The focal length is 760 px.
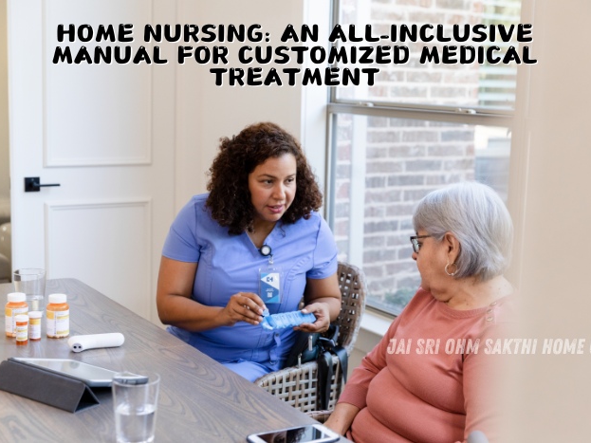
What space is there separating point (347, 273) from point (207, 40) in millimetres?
1954

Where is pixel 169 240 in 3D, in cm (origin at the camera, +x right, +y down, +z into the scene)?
(-40, 6, 241)

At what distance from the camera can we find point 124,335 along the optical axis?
6.71ft

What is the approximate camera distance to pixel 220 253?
7.79 ft

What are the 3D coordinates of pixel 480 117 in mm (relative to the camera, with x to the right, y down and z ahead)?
(643, -363, 2651)

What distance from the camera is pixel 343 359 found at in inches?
89.6

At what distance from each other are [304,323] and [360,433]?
481 millimetres

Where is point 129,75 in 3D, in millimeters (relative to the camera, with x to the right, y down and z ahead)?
(-849, -747, 3920)

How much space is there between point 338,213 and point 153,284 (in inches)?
47.7

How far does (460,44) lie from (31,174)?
2105 millimetres

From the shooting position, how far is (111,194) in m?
3.94

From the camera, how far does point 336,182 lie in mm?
3439

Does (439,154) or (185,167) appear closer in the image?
(439,154)

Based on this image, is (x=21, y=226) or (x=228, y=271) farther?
(x=21, y=226)

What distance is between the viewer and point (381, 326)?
3.13 metres

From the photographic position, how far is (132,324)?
2.15m

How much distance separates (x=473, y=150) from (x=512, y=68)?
259 cm

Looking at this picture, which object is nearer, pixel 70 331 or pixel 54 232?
pixel 70 331

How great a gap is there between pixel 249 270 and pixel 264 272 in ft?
0.17

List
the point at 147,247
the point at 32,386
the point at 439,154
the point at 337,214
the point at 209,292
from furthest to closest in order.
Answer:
the point at 147,247, the point at 337,214, the point at 439,154, the point at 209,292, the point at 32,386

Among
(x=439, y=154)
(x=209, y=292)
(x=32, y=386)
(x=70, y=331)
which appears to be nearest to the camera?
(x=32, y=386)

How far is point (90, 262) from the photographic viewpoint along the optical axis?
12.9 feet

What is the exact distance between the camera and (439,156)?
291cm
